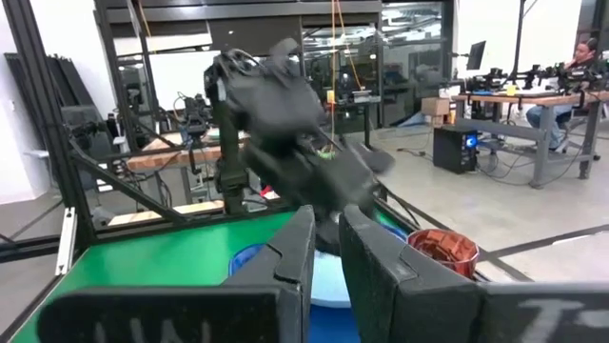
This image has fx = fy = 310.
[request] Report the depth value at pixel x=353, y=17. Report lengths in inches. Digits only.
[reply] 176.7
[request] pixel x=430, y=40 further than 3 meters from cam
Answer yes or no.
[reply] yes
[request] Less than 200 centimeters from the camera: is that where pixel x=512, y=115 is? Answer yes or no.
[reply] no
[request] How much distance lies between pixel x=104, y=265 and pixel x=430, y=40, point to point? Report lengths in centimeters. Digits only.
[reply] 520.4
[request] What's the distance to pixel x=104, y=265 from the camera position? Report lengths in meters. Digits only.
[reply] 0.658
